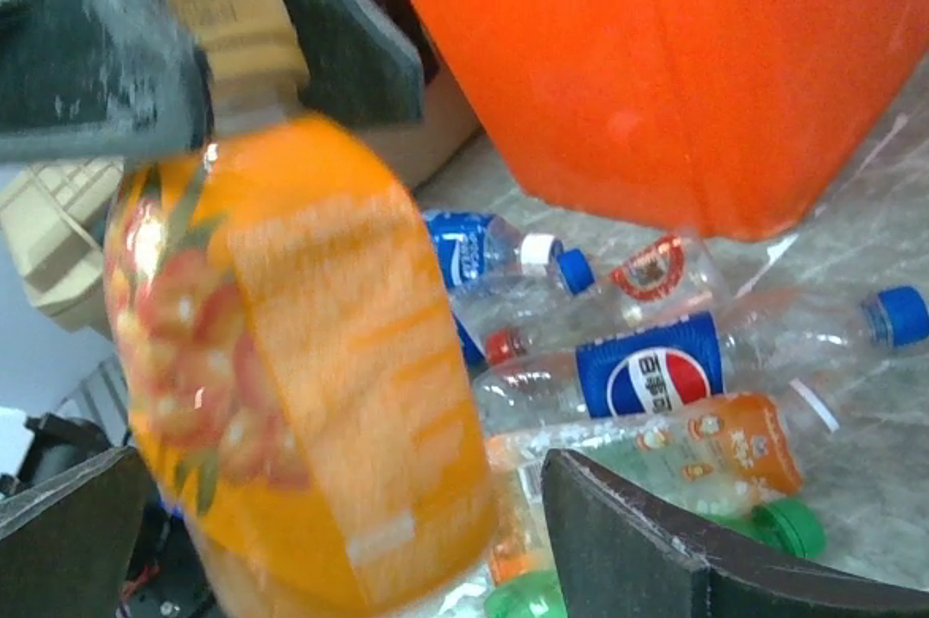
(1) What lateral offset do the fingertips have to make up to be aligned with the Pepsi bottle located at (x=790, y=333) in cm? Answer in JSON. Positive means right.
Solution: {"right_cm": 22.1}
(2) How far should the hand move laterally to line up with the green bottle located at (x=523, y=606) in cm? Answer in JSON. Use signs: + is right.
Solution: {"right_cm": 7.8}
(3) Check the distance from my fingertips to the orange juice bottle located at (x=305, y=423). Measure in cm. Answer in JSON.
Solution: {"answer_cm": 4.7}
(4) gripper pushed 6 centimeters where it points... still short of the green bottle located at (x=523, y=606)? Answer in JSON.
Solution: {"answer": false}
